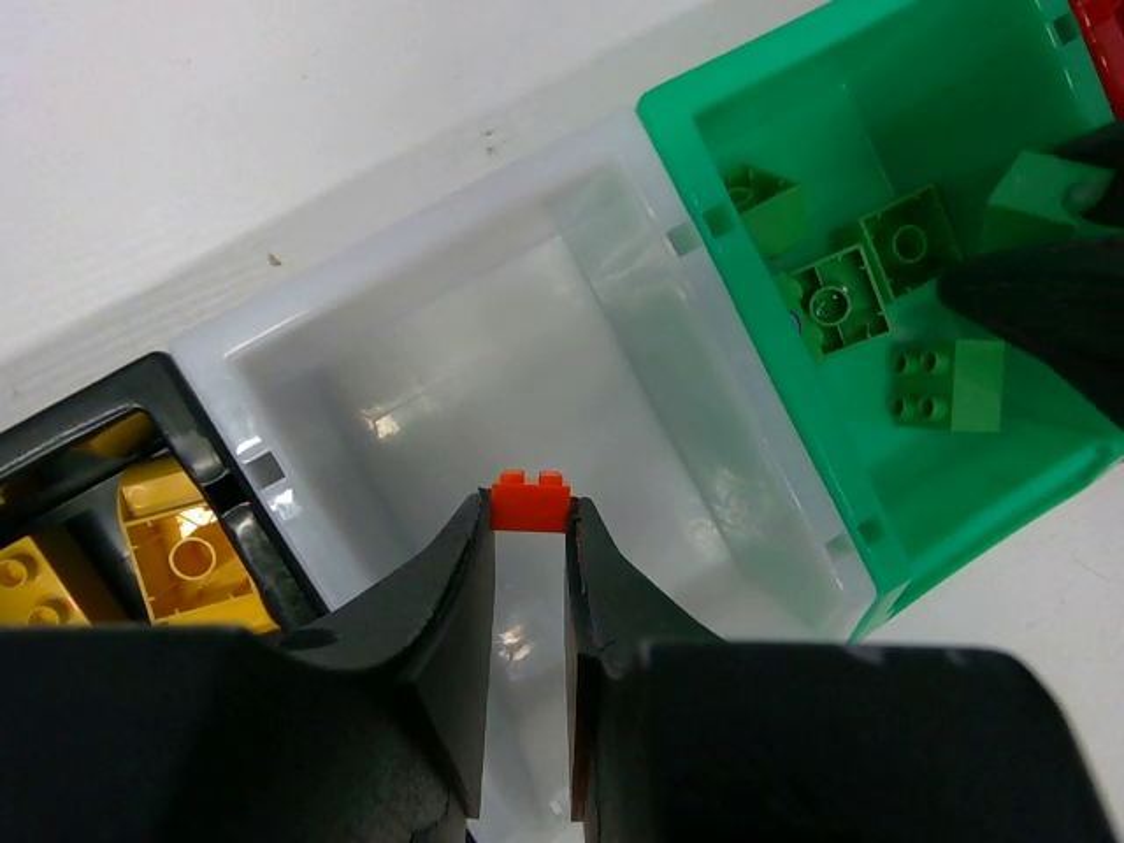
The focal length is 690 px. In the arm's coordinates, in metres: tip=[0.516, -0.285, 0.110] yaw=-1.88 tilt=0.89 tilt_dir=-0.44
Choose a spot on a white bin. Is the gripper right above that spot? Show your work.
White bin: pixel (439, 336)
Going straight down, the gripper lands at: (532, 507)
Error right in the image ≈ -0.022 m
Error up in the image ≈ 0.047 m
Image right, in the arm's axes = (cos(yaw), sin(yaw)) = (cos(-1.88), sin(-1.88)) = (-0.304, -0.953)
Image up, in the arm's axes = (-sin(yaw), cos(yaw)) = (0.953, -0.304)
Move = error right × image right + error up × image up = -0.022 × (-0.304, -0.953) + 0.047 × (0.953, -0.304) = (0.051, 0.007) m
New position = tip + move = (0.516, -0.285) + (0.051, 0.007) = (0.567, -0.278) m
Length of the move = √(0.051² + 0.007²) = 0.051 m
Lined up (within 0.02 m)? 0.051 ≥ 0.02, so no
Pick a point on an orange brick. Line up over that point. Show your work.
Orange brick: pixel (529, 504)
Going straight down, the gripper lands at: (532, 507)
Error right in the image ≈ -0.002 m
Error up in the image ≈ 0.003 m
Image right, in the arm's axes = (cos(yaw), sin(yaw)) = (cos(-1.88), sin(-1.88)) = (-0.304, -0.953)
Image up, in the arm's axes = (-sin(yaw), cos(yaw)) = (0.953, -0.304)
Move = error right × image right + error up × image up = -0.002 × (-0.304, -0.953) + 0.003 × (0.953, -0.304) = (0.003, 0.001) m
New position = tip + move = (0.516, -0.285) + (0.003, 0.001) = (0.519, -0.284) m
Length of the move = √(0.003² + 0.001²) = 0.003 m
Already lined up (within 0.02 m)? 0.003 < 0.02, so yes
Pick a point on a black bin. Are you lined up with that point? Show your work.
Black bin: pixel (106, 429)
Going straight down, the gripper lands at: (532, 507)
Error right in the image ≈ -0.093 m
Error up in the image ≈ 0.016 m
Image right, in the arm's axes = (cos(yaw), sin(yaw)) = (cos(-1.88), sin(-1.88)) = (-0.304, -0.953)
Image up, in the arm's axes = (-sin(yaw), cos(yaw)) = (0.953, -0.304)
Move = error right × image right + error up × image up = -0.093 × (-0.304, -0.953) + 0.016 × (0.953, -0.304) = (0.044, 0.084) m
New position = tip + move = (0.516, -0.285) + (0.044, 0.084) = (0.560, -0.201) m
Length of the move = √(0.044² + 0.084²) = 0.095 m
Lined up (within 0.02 m)? 0.095 ≥ 0.02, so no
